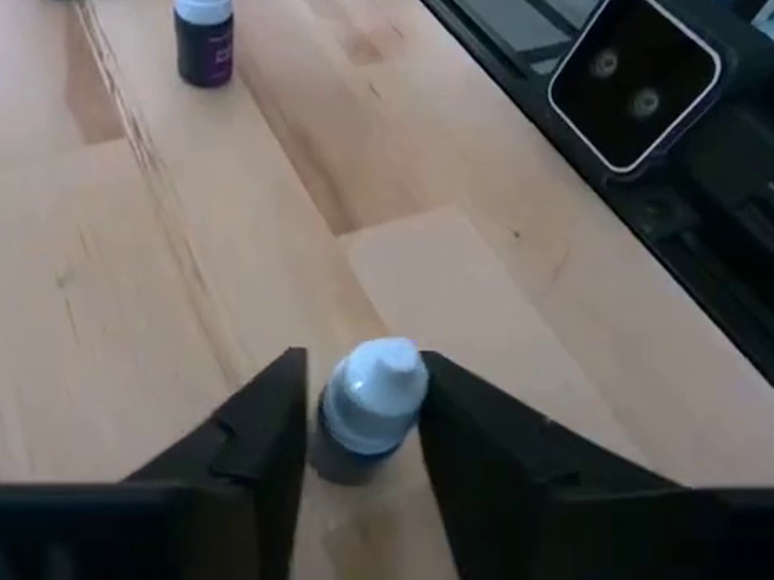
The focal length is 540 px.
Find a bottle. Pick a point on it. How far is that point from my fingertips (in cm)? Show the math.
Where the fingertips would meet: pixel (371, 379), depth ≈ 11.0 cm
Bottle: pixel (208, 29), depth ≈ 16.6 cm
Ahead = object depth − fingertip depth = 16.6 − 11.0 = 5.6 cm
Right of the fingertips ≈ -4.5 cm
Down from the fingertips ≈ -9.8 cm
Distance = √(ahead² + right² + down²) = √(5.6² + (-4.5)² + (-9.8)²) = 12.2 cm
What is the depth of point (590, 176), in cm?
17.9
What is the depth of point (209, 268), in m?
0.143
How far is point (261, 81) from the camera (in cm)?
18.8
